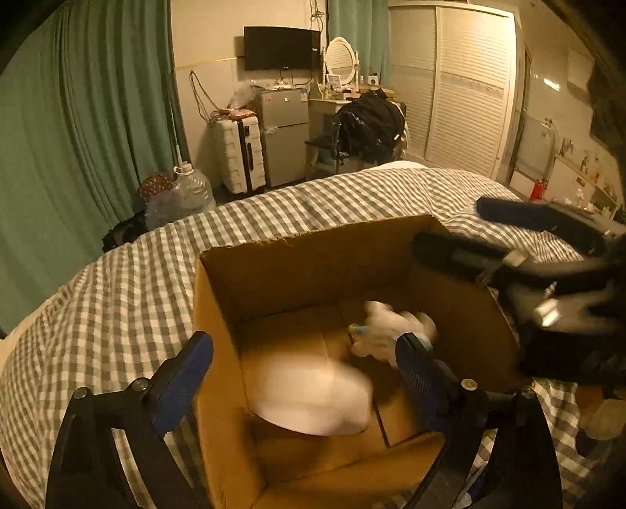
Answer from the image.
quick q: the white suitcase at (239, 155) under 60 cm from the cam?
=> No
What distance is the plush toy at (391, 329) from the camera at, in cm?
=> It's roughly 19.1 cm from the lens.
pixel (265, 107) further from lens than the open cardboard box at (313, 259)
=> Yes
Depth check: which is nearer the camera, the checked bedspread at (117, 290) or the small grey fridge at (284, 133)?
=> The nearer one is the checked bedspread.
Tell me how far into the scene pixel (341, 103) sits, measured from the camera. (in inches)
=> It's roughly 62.6 in from the lens.
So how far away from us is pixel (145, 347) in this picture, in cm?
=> 18.7 cm, roughly.
